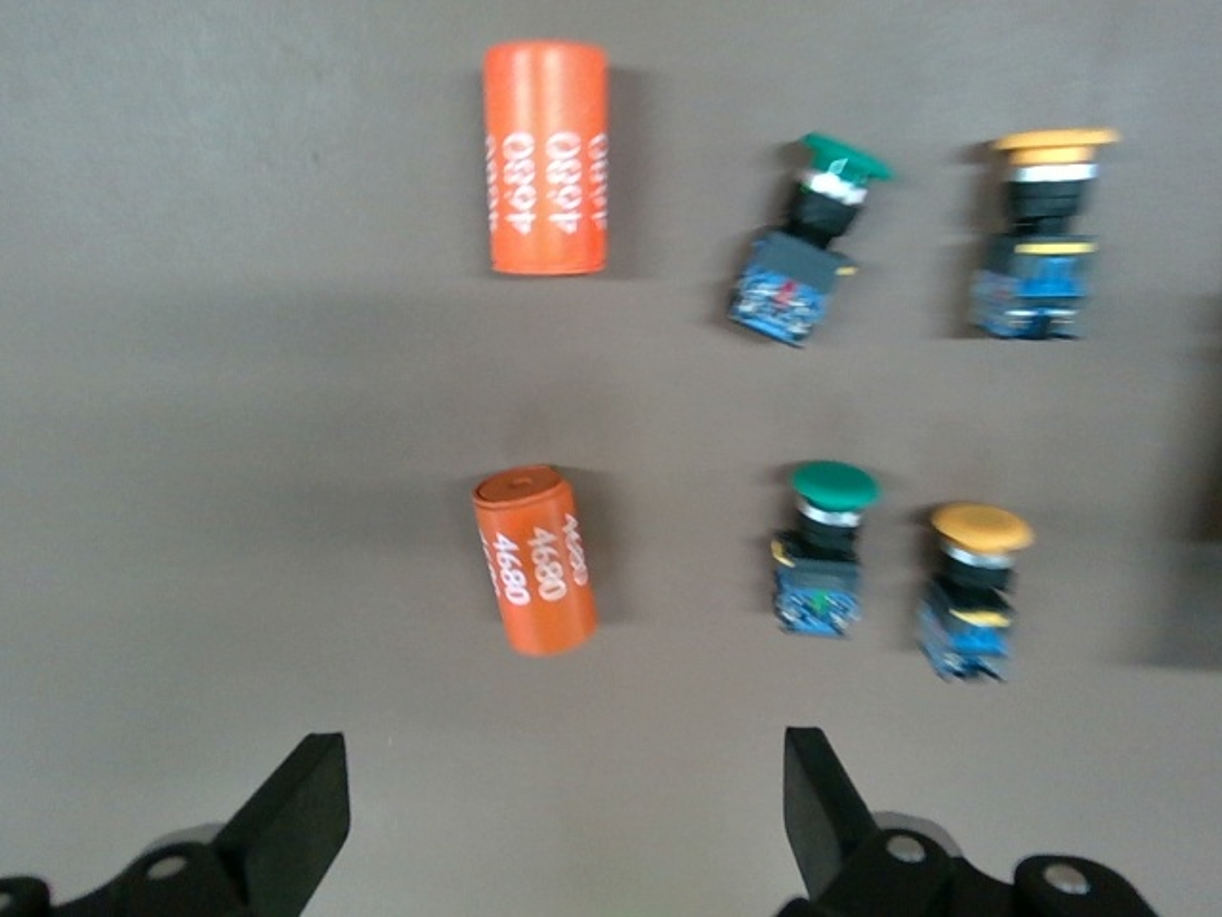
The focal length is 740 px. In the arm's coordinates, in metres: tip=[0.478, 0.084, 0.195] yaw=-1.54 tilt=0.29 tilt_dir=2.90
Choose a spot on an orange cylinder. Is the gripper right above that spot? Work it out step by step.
Orange cylinder: at (545, 86)
Going straight down, the gripper lands at: (628, 444)
Offset right in the picture: about -0.026 m
Offset up in the picture: about 0.150 m
Picture right, in the arm's axes = (cos(yaw), sin(yaw)) = (cos(-1.54), sin(-1.54)) = (0.031, -1.000)
Picture up, in the arm's axes = (-sin(yaw), cos(yaw)) = (1.000, 0.031)
Move = offset right * picture right + offset up * picture up = -0.026 * (0.031, -1.000) + 0.150 * (1.000, 0.031) = (0.149, 0.031) m
New position = tip + move = (0.478, 0.084) + (0.149, 0.031) = (0.627, 0.115) m
Distance to move = sqrt(0.149^2 + 0.031^2) = 0.152 m
Lined up (within 0.02 m)? 0.152 >= 0.02, so no
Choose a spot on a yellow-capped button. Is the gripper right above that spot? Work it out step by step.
Yellow-capped button: at (978, 526)
Going straight down, the gripper lands at: (628, 444)
Offset right in the picture: about 0.160 m
Offset up in the picture: about -0.031 m
Picture right, in the arm's axes = (cos(yaw), sin(yaw)) = (cos(-1.54), sin(-1.54)) = (0.031, -1.000)
Picture up, in the arm's axes = (-sin(yaw), cos(yaw)) = (1.000, 0.031)
Move = offset right * picture right + offset up * picture up = 0.160 * (0.031, -1.000) + (-0.031) * (1.000, 0.031) = (-0.026, -0.161) m
New position = tip + move = (0.478, 0.084) + (-0.026, -0.161) = (0.452, -0.077) m
Distance to move = sqrt((-0.026)^2 + (-0.161)^2) = 0.163 m
Lined up (within 0.02 m)? 0.163 >= 0.02, so no
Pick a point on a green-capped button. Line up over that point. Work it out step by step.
Green-capped button: at (833, 486)
Going straight down, the gripper lands at: (628, 444)
Offset right in the picture: about 0.093 m
Offset up in the picture: about -0.011 m
Picture right, in the arm's axes = (cos(yaw), sin(yaw)) = (cos(-1.54), sin(-1.54)) = (0.031, -1.000)
Picture up, in the arm's axes = (-sin(yaw), cos(yaw)) = (1.000, 0.031)
Move = offset right * picture right + offset up * picture up = 0.093 * (0.031, -1.000) + (-0.011) * (1.000, 0.031) = (-0.008, -0.093) m
New position = tip + move = (0.478, 0.084) + (-0.008, -0.093) = (0.470, -0.009) m
Distance to move = sqrt((-0.008)^2 + (-0.093)^2) = 0.093 m
Lined up to begin with (within 0.02 m)? 0.093 >= 0.02, so no
